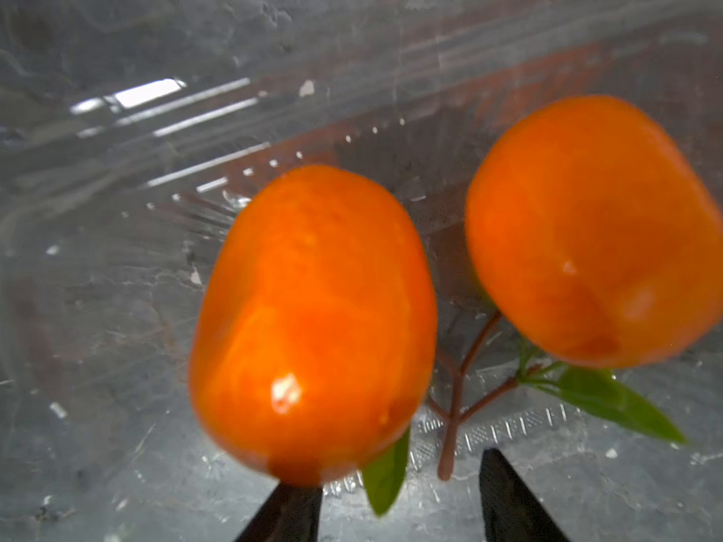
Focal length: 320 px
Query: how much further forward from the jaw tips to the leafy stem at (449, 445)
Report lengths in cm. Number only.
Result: 2.3
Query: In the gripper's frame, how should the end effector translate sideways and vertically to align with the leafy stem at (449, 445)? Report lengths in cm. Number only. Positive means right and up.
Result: +1.7, -2.2
